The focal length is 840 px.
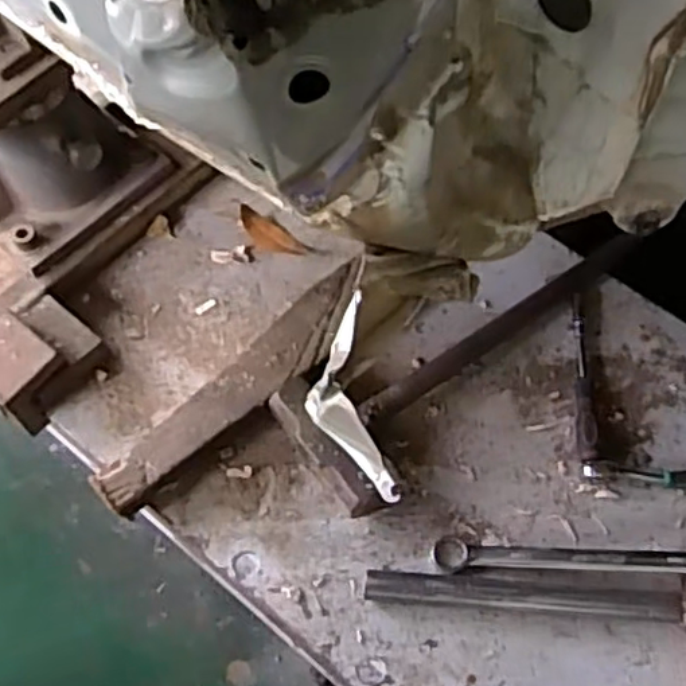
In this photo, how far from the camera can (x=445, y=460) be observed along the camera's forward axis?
0.79 meters

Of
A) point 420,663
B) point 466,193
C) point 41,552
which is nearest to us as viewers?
point 466,193

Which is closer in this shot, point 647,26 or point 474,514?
point 647,26

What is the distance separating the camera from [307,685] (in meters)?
1.19

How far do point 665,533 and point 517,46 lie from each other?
51.1 cm

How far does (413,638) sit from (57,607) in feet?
2.43

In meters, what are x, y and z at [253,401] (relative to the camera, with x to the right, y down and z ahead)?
(-0.083, 0.055, 0.784)

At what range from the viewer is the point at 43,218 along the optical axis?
2.878 feet

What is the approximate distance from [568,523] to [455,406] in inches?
6.10

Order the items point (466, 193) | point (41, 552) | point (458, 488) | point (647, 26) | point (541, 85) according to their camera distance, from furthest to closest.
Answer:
point (41, 552), point (458, 488), point (466, 193), point (541, 85), point (647, 26)

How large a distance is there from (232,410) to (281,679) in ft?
1.93

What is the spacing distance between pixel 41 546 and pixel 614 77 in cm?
117.7

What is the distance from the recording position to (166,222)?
93.4cm

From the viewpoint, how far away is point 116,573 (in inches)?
50.09

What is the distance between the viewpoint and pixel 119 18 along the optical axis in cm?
45.8

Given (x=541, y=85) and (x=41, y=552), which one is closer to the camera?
(x=541, y=85)

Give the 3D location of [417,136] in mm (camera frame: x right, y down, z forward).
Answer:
(37, -101, 415)

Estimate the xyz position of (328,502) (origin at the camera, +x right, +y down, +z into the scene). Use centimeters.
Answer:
(-1.3, 14.8, 77.2)

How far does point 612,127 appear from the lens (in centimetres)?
39.6

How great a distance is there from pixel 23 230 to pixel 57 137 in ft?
0.38

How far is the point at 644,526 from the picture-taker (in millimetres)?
753

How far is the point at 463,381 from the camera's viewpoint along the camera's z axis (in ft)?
2.72

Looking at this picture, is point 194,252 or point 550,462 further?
point 194,252
